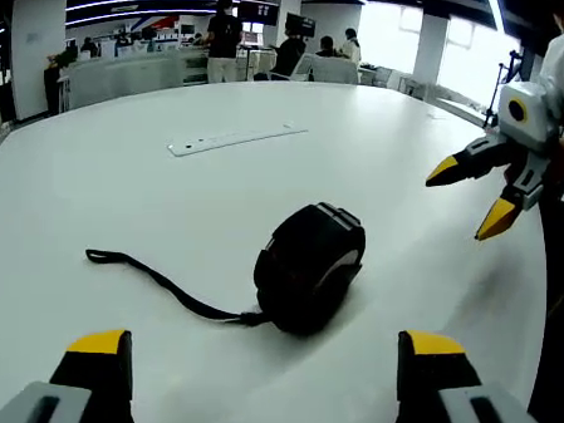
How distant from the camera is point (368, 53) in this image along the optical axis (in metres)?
5.404

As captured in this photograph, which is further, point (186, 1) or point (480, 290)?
point (186, 1)

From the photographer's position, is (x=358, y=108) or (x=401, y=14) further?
(x=401, y=14)

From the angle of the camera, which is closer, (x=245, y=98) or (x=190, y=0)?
(x=245, y=98)

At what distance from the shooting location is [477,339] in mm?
183

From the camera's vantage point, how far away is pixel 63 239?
8.73 inches

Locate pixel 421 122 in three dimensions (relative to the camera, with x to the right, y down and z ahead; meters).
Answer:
(0.557, -0.356, 0.914)

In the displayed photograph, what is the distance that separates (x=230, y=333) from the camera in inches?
7.13

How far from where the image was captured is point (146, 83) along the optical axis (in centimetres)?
81.2

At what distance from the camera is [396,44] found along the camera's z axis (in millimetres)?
4784

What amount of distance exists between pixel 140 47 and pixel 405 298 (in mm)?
5874

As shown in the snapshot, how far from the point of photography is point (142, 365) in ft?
0.475

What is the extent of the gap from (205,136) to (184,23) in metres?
6.385

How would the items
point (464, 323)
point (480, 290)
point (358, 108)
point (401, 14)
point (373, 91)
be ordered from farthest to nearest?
point (401, 14)
point (373, 91)
point (358, 108)
point (480, 290)
point (464, 323)

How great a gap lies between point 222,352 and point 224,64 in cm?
314.5

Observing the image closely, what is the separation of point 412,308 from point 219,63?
3.139m

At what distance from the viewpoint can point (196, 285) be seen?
21.2 cm

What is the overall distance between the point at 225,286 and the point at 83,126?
61.1cm

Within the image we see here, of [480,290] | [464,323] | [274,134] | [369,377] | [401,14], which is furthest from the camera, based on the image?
[401,14]

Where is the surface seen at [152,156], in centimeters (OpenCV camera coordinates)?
(-21.2, -9.1, 39.3)

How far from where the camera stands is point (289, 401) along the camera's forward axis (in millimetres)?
143

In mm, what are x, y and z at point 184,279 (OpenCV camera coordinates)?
(-85, 59, 214)

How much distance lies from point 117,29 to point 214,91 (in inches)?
227.33
